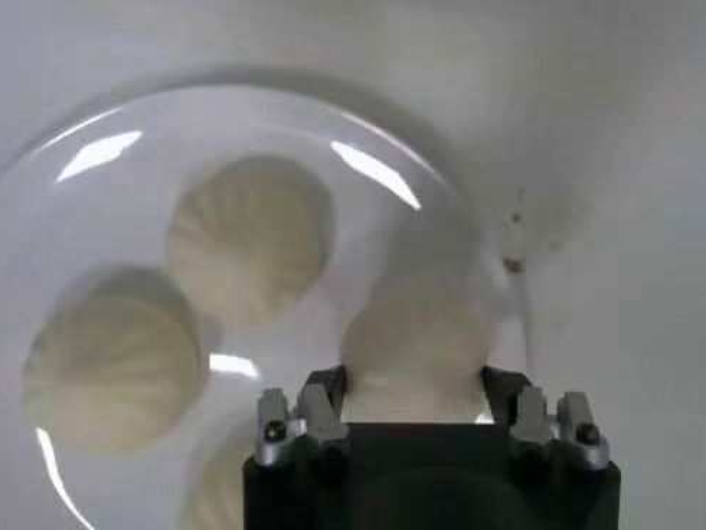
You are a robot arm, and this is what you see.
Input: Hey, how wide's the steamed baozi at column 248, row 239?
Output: 0.090 metres
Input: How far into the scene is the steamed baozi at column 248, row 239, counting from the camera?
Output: 0.276 metres
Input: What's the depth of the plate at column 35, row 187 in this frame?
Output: 0.254 metres
